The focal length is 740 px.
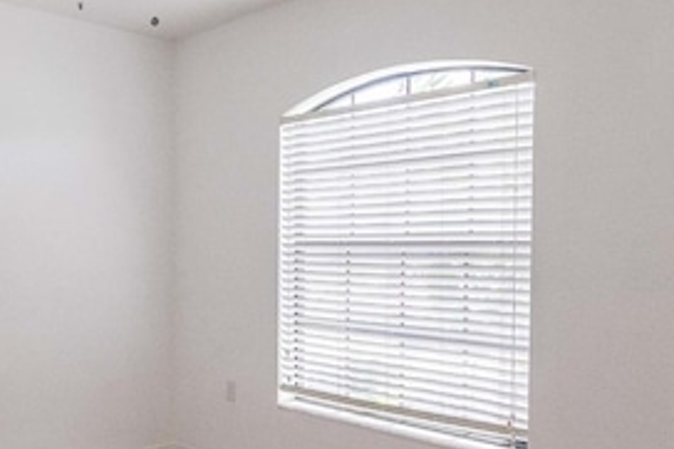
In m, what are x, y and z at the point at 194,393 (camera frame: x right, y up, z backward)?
(-0.92, -1.08, -4.61)

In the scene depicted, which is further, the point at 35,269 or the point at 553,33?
the point at 35,269

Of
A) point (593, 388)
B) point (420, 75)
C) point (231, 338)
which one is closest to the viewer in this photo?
point (593, 388)

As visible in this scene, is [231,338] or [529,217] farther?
[231,338]

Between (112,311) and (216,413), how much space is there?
90 cm

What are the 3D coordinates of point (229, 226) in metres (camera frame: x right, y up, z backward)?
(-0.67, -0.02, -4.46)

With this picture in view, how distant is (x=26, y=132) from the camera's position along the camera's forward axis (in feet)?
13.2

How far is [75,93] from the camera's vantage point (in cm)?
429

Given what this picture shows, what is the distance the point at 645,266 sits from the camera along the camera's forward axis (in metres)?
2.95

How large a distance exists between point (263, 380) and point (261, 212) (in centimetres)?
97

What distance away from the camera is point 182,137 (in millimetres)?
4761

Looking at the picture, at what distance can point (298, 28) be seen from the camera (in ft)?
13.5

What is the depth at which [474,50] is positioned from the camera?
11.2 ft

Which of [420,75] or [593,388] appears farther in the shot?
[420,75]

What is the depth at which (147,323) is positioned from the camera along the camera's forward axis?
4.60 m

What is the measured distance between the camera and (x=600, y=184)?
10.1 ft

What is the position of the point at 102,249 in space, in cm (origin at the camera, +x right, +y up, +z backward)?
(-144, -15, -438)

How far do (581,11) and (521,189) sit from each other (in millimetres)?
713

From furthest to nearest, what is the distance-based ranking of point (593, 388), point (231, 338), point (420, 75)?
point (231, 338)
point (420, 75)
point (593, 388)

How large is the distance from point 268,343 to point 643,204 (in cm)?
208

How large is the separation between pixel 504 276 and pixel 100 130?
8.28 feet

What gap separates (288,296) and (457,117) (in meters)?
1.36

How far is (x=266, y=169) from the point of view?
4.27m
